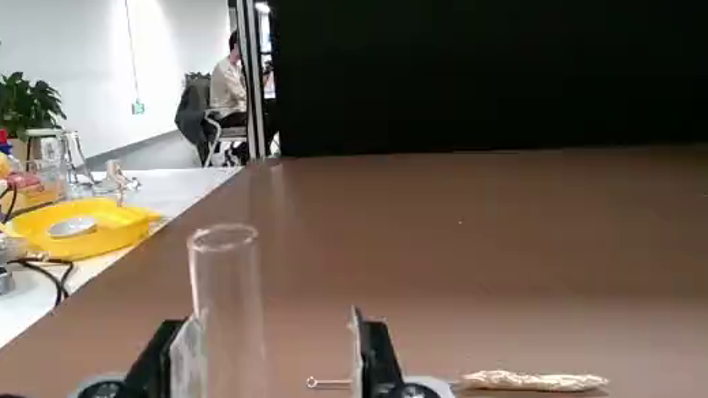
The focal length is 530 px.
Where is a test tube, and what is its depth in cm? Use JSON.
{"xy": [223, 251], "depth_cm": 14.8}
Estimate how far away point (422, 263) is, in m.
0.574
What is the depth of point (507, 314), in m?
0.447
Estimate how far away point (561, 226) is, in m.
0.656
